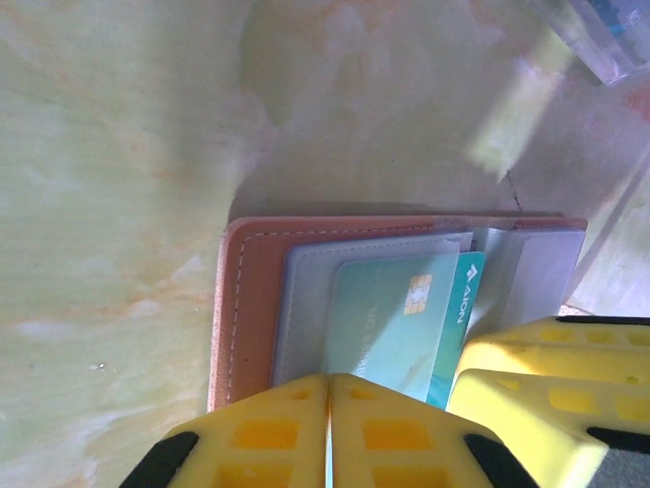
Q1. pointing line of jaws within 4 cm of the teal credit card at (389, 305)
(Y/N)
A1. Y.

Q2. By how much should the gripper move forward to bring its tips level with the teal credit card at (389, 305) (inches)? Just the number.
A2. 0.4

